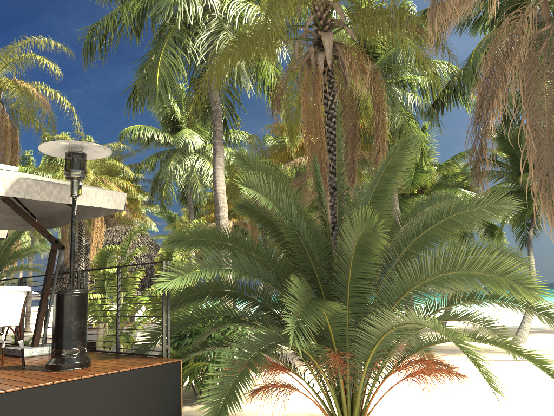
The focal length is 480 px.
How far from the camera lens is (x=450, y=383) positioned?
1295 cm

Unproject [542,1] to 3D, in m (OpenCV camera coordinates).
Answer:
(3.88, -2.88, 7.01)

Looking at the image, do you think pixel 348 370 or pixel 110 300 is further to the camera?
pixel 110 300

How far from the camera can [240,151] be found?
6.53 metres

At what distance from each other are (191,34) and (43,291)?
9.44m

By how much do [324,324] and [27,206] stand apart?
4.54 meters

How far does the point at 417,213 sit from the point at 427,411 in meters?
4.53

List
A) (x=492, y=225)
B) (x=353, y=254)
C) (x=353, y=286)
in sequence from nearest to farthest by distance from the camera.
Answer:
(x=353, y=254)
(x=353, y=286)
(x=492, y=225)

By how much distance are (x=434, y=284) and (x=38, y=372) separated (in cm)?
409

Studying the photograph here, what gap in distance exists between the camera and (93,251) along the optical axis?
20840 millimetres

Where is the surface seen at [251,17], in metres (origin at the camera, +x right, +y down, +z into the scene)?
(-0.71, -4.98, 13.19)

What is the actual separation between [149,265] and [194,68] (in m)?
10.6

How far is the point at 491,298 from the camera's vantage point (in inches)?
229

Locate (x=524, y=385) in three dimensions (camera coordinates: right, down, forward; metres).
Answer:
(6.33, 4.76, 12.26)

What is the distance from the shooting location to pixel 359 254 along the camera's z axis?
528 cm

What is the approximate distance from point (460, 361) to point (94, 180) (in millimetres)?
16400

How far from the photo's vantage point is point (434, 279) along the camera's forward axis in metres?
5.32

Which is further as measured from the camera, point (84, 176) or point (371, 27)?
point (371, 27)

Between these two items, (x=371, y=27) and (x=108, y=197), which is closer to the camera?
(x=108, y=197)

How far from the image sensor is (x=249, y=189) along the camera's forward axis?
5.17 meters

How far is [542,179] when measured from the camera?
18.2 feet

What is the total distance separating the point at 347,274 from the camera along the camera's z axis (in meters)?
5.65

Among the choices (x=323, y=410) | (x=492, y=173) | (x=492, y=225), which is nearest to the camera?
(x=323, y=410)
